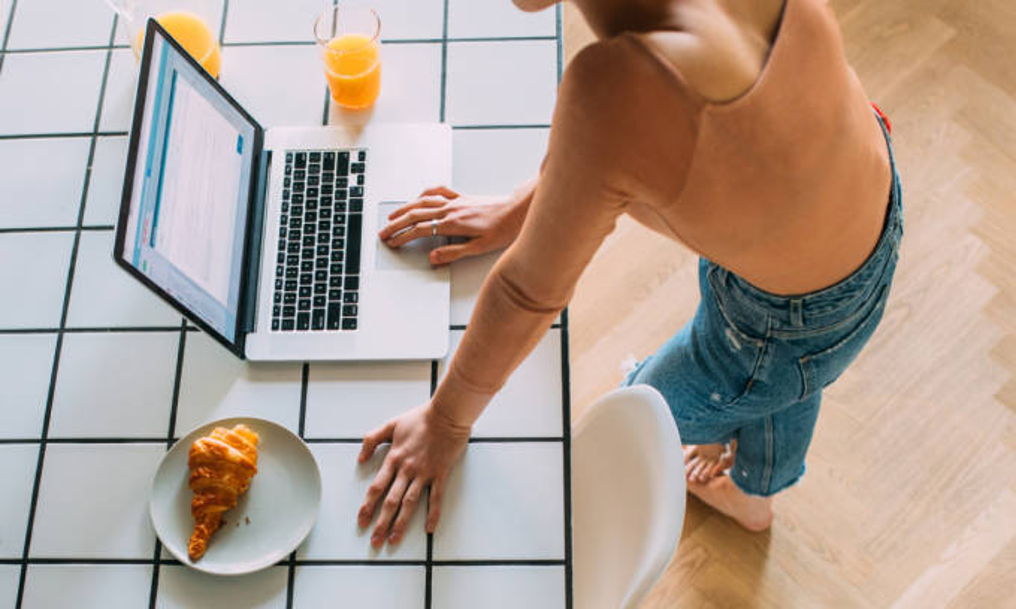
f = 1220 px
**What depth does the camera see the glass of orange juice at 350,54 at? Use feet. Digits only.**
6.1

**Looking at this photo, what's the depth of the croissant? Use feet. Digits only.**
5.4

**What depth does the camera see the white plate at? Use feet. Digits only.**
5.5

